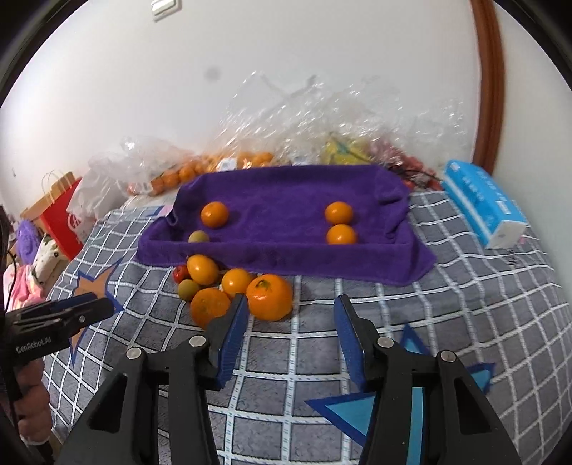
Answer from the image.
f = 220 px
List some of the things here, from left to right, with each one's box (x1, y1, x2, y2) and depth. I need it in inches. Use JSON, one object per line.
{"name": "clear plastic bag", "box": [88, 137, 204, 195], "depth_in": 14.4}
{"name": "purple cloth-covered tray", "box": [136, 165, 435, 286], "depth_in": 12.0}
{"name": "orange fruit", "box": [151, 177, 165, 195], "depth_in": 17.1}
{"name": "orange fruit", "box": [161, 169, 180, 190], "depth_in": 17.8}
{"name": "small red fruit", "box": [173, 265, 190, 284], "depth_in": 9.2}
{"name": "orange fruit", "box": [178, 163, 196, 183], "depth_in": 18.3}
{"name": "small green fruit", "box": [178, 279, 200, 302], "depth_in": 8.6}
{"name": "orange fruit", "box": [187, 255, 219, 286], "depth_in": 8.9}
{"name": "small green fruit", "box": [188, 230, 210, 243], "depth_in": 10.6}
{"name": "orange fruit", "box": [190, 288, 231, 329], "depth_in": 7.3}
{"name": "orange fruit", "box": [201, 201, 229, 229], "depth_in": 11.8}
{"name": "orange fruit", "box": [221, 268, 253, 298], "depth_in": 8.2}
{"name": "orange fruit", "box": [246, 274, 292, 321], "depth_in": 7.1}
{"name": "orange fruit", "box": [325, 201, 354, 225], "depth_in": 10.7}
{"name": "orange fruit", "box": [326, 224, 357, 244], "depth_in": 9.4}

